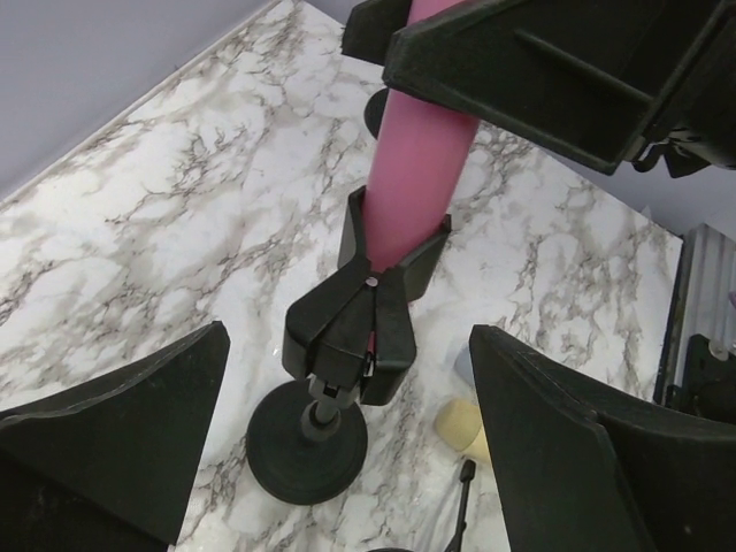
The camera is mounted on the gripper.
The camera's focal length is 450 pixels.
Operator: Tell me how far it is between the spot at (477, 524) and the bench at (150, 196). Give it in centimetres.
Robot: ~47.2 cm
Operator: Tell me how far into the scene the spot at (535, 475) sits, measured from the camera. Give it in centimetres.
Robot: Somewhere near 9.4 cm.
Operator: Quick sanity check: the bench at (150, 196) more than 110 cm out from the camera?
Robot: no
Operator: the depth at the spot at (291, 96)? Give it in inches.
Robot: That's 23.4 in.
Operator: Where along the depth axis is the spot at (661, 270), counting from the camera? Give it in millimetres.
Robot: Its depth is about 640 mm.
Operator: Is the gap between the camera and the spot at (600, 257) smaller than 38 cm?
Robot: no
